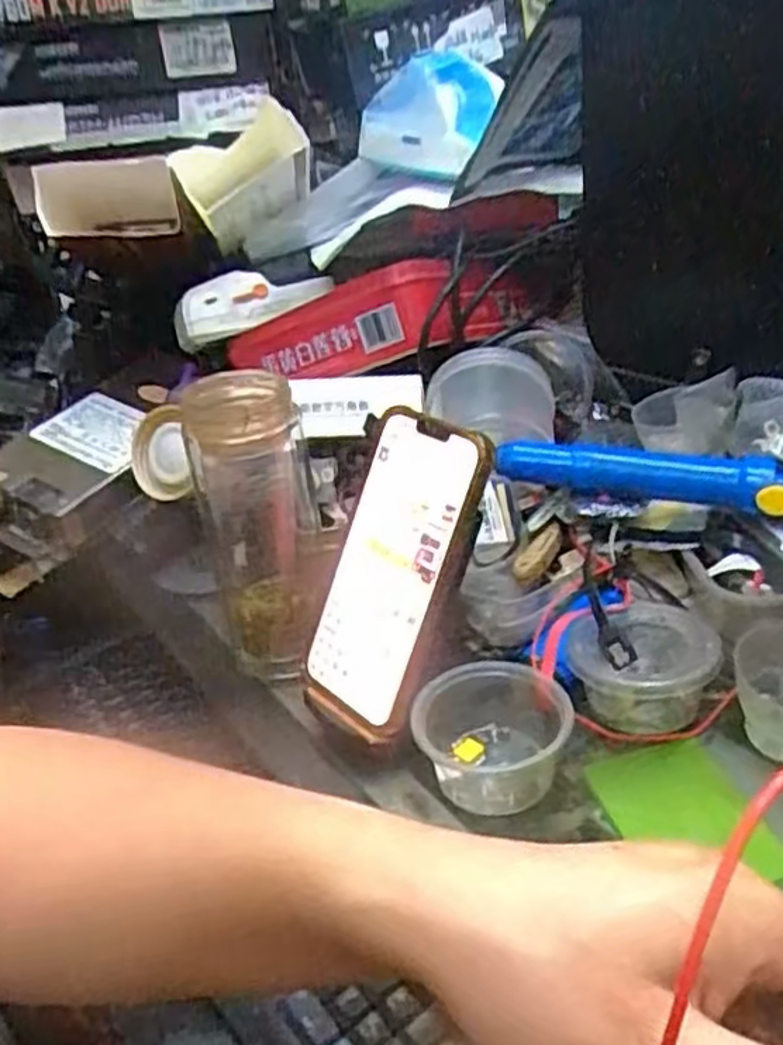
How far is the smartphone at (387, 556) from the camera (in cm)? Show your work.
Opposite edges: (443, 421), (349, 735)
Real size across the line of sight ≈ 17.0 cm
Size in the image = √((443 - 349)² + (735 - 421)²) = 328 px
Focal length ≈ 890 px
Depth = focal length · real size / size in the image = 890 · 17.0 / 328 = 46.1 cm
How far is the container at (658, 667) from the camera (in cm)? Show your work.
Opposite edges: (567, 660), (723, 660)
Real size across the line of sight ≈ 8.4 cm
Size in the image = 723 - 567 = 156 px
Depth = focal length · real size / size in the image = 890 · 8.4 / 156 = 47.9 cm
